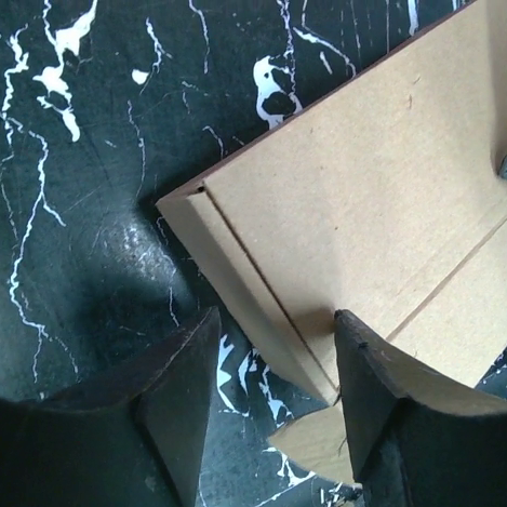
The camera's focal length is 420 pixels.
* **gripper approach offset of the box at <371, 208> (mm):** 35
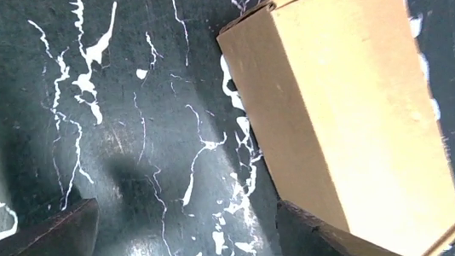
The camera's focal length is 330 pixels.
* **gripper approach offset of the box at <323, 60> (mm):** 66
